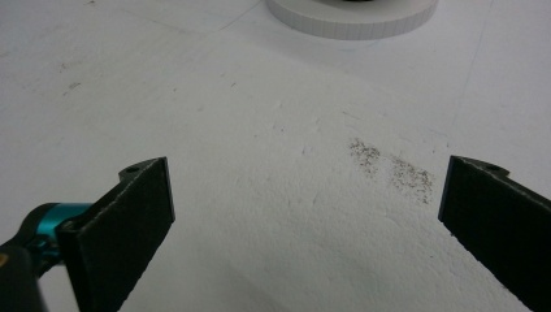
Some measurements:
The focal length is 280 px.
- How far is pixel x=202, y=148 from where the picture was taken (meters)?
- 0.176 m
- How far is pixel x=163, y=92 away from pixel x=298, y=125 (meters)?
- 0.105 m
- How far from the camera would you say pixel x=499, y=66 is (meters)?
- 0.209 m
- Which one is more in the foreground, pixel x=163, y=92 or pixel x=337, y=191?
- pixel x=337, y=191
- Note to self: check how much farther pixel x=325, y=31 is from the camera than pixel x=385, y=228. Answer in meters.
- 0.098 m
- how far is pixel x=499, y=66 from pixel x=325, y=31 in real life
Answer in meters.
- 0.134 m
